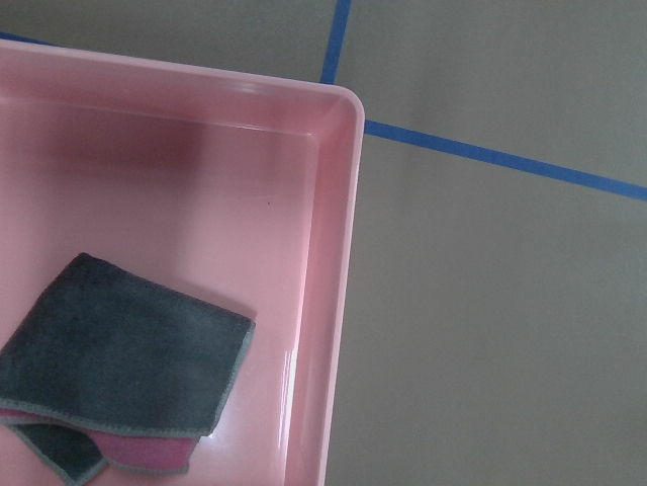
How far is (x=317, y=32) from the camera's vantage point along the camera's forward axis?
331mm

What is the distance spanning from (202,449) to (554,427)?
0.919 ft

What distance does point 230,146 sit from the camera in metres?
0.326

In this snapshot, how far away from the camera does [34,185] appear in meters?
0.312

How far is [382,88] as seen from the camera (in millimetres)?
340

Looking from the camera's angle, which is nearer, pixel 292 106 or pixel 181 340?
pixel 292 106

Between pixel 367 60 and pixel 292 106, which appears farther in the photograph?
pixel 367 60

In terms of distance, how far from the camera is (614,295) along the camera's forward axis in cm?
37.9

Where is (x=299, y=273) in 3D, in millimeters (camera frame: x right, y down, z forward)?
(-18, 24, 341)

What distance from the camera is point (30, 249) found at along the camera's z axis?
1.034ft

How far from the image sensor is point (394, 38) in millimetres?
338

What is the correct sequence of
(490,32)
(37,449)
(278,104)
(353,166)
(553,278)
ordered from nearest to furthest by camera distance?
(353,166) < (278,104) < (37,449) < (490,32) < (553,278)

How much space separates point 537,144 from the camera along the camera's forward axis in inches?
14.14

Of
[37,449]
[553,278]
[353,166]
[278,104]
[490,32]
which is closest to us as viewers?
[353,166]

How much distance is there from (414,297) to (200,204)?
173 millimetres

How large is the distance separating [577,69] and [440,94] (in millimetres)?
112

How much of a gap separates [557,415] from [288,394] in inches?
8.72

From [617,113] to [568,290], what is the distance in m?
0.143

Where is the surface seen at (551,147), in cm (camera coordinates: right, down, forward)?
(17.5, -7.3, 36.1)

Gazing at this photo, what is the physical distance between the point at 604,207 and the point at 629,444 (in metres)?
0.203

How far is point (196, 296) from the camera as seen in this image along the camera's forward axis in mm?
332

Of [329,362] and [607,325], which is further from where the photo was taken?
[607,325]

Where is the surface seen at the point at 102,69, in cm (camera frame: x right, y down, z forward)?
(-11.3, -8.8, 23.8)
